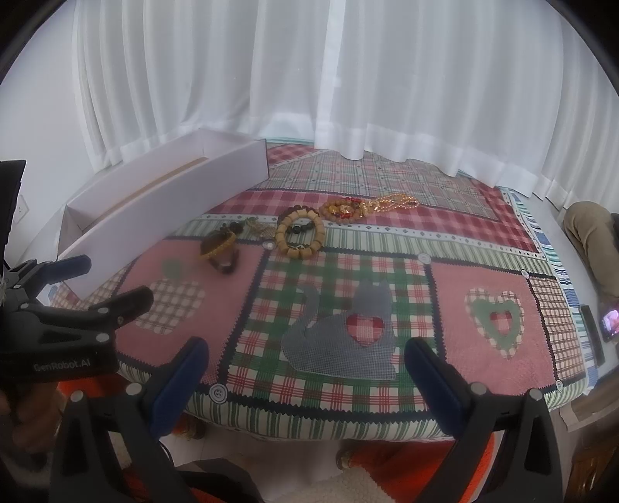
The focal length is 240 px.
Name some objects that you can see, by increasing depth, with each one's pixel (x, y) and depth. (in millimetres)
1. patchwork tablecloth: [313, 348], 250 mm
2. white cardboard box: [125, 209], 294 mm
3. wooden bead bracelet: [302, 252], 338 mm
4. brown bracelet: [348, 210], 416 mm

